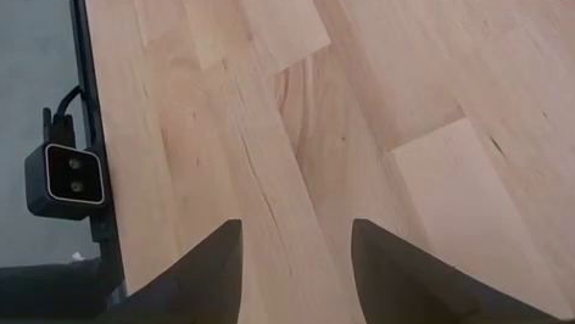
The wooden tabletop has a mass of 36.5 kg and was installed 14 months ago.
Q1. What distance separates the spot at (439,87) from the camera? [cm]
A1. Around 21.4 centimeters.

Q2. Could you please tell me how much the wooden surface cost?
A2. Sorry, the photo can't tell me that.

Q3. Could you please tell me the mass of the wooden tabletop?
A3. The wooden tabletop has a mass of 36.5 kg.

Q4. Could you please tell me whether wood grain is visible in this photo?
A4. Yes, it is.

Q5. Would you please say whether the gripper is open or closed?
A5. It is open.

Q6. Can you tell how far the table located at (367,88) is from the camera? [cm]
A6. Around 23.1 centimeters.

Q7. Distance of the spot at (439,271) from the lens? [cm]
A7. Around 7.6 centimeters.

